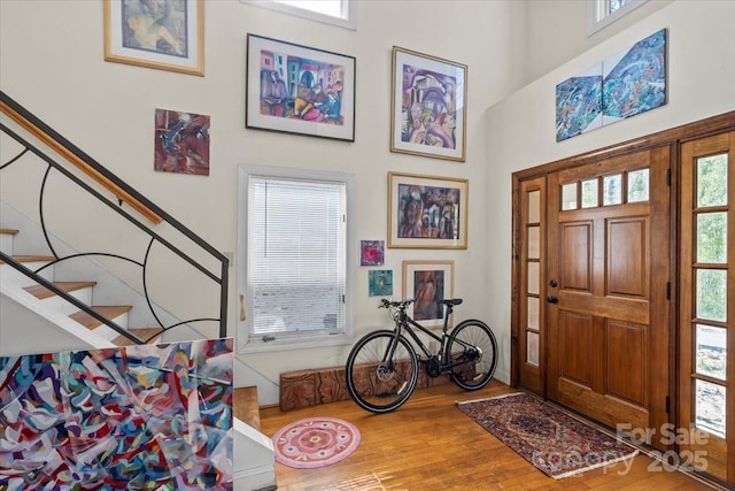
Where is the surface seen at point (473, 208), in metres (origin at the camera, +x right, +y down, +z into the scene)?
(1.18, -0.41, 3.93)

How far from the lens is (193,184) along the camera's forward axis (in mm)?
2865

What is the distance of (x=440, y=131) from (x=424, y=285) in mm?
1633

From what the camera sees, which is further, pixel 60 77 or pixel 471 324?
pixel 471 324

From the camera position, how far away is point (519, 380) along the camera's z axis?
359 centimetres

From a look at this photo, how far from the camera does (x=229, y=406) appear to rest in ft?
6.24

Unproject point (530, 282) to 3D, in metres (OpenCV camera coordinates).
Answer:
(1.60, 0.36, 3.49)

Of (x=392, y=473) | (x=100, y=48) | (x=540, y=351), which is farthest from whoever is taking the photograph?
(x=540, y=351)

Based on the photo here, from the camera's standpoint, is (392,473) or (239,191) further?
(239,191)

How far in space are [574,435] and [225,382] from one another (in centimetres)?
249

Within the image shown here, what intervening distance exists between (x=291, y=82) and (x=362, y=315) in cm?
222

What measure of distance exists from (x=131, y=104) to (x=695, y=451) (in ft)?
14.9

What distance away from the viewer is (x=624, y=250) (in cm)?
263

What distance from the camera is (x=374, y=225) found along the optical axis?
3.46m

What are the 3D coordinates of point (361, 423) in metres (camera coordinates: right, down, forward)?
(-0.05, 1.41, 2.80)

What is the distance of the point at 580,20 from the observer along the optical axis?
3609 millimetres

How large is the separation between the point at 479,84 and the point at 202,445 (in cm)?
412

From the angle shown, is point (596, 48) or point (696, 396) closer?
point (696, 396)

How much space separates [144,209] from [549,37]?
4.42 m

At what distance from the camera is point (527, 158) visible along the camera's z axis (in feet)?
11.4

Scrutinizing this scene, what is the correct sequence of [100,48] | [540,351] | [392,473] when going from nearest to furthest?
1. [392,473]
2. [100,48]
3. [540,351]

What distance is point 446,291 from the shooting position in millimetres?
3758

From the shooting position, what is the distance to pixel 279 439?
8.36ft
